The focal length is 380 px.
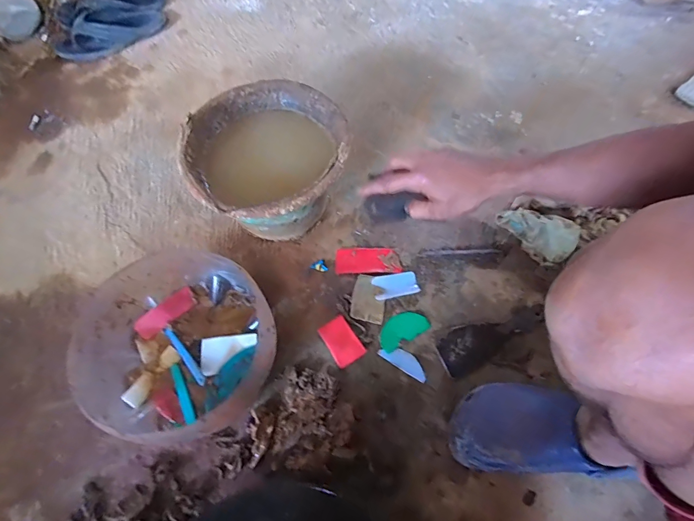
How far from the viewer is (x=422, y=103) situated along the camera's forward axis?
2.739ft

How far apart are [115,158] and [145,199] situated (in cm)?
13.3

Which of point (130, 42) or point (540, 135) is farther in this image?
point (130, 42)

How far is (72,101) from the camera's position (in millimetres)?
844

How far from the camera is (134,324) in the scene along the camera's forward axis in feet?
1.918

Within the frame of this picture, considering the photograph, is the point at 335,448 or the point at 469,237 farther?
the point at 469,237

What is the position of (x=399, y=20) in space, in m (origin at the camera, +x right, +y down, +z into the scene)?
(0.131, -0.597, 0.952)

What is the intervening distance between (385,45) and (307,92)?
40.8cm

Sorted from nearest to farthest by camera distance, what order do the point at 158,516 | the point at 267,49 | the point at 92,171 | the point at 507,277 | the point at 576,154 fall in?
the point at 576,154 < the point at 158,516 < the point at 507,277 < the point at 92,171 < the point at 267,49

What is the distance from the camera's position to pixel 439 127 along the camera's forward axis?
800mm

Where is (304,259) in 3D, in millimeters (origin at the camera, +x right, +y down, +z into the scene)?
(-72, -1, 655)

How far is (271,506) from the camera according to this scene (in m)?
0.442

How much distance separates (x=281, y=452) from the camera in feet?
1.675

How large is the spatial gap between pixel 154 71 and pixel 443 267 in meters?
0.782

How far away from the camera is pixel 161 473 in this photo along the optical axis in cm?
50.9

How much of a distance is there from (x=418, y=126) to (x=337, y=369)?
0.529m

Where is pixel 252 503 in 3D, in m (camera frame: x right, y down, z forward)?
(-0.109, 0.279, 0.440)

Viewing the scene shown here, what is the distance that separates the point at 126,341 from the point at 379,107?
0.651m

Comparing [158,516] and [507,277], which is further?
[507,277]

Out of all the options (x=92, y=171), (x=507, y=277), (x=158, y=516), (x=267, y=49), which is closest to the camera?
(x=158, y=516)

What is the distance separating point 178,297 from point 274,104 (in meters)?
0.356

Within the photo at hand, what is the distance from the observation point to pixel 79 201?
28.41 inches

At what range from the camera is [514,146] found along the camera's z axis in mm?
760
